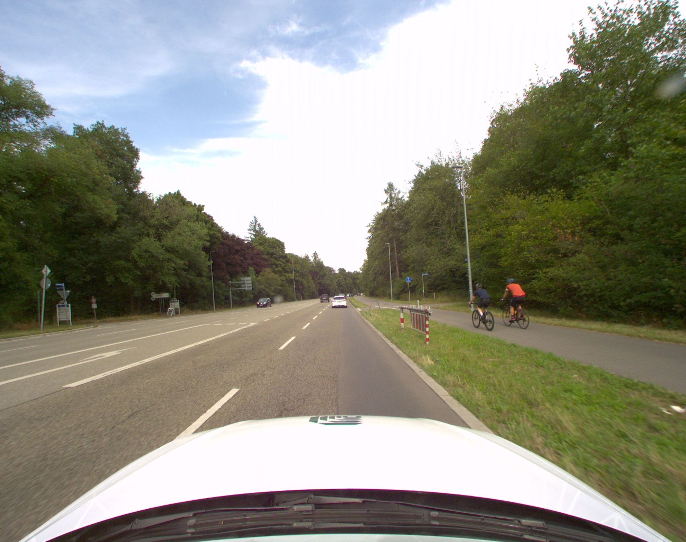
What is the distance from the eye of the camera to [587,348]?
734cm

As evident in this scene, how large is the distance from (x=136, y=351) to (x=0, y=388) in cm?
407

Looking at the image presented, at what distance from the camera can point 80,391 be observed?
17.5 ft

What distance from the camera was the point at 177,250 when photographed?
111ft

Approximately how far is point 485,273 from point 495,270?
1.31m

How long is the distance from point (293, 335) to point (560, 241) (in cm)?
1079

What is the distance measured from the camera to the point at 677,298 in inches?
321

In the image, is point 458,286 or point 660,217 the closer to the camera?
point 660,217

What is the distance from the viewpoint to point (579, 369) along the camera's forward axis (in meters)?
5.82

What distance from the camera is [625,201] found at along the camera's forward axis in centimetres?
1152

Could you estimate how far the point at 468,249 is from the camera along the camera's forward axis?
73.6ft

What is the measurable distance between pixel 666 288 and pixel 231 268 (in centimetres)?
5718

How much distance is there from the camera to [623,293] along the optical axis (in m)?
10.1

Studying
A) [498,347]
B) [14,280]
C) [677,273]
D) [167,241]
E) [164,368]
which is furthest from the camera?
[167,241]

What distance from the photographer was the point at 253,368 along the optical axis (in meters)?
6.85

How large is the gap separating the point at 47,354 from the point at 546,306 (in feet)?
64.7

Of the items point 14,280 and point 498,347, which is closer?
point 498,347

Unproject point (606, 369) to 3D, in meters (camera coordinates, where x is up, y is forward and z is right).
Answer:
(-1.69, 5.58, 4.50)

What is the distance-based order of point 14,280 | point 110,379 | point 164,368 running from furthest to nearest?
point 14,280
point 164,368
point 110,379

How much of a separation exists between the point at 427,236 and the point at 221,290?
3455 cm

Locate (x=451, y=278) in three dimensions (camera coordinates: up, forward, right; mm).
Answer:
(-1028, 38853, 12841)

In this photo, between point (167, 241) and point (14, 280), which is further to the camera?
point (167, 241)

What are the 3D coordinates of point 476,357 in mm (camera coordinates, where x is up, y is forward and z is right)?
(-2051, 7653, 3177)
